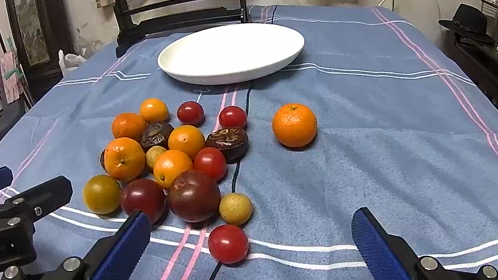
Does the orange fruit at (x=295, y=121) measure wider than 3 cm across? Reply YES or NO.

YES

